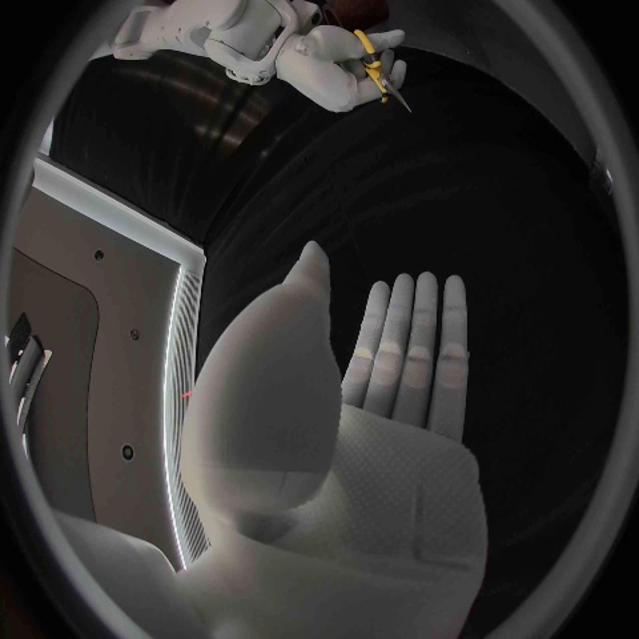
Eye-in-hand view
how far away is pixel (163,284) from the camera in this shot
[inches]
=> Around 40.0 in.
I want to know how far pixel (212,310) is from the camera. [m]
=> Approximately 1.039 m.
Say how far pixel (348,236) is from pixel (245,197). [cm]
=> Roughly 90.6 cm in a straight line.
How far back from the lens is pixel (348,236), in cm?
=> 53.0 cm or so.
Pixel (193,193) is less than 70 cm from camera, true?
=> No
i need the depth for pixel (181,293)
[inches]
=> 44.4 in.
